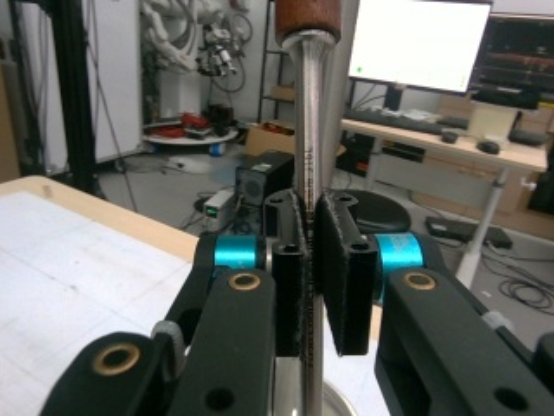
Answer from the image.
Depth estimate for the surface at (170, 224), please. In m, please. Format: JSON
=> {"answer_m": 1.92}
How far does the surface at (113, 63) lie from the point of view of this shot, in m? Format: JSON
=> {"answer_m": 2.32}
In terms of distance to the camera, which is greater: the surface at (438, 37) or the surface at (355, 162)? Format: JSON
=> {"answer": "surface at (355, 162)"}
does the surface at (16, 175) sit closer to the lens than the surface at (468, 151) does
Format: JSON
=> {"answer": false}
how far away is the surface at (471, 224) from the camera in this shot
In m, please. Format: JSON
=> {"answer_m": 2.19}
